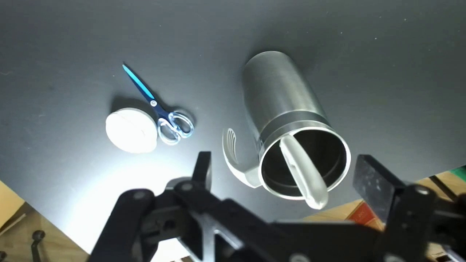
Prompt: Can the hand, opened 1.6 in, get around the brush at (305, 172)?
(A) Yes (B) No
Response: A

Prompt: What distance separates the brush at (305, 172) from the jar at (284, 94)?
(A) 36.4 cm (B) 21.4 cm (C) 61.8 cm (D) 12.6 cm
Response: D

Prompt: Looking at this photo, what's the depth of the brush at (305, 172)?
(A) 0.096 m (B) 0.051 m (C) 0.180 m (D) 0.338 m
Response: C

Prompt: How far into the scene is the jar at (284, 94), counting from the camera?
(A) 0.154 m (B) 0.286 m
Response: B

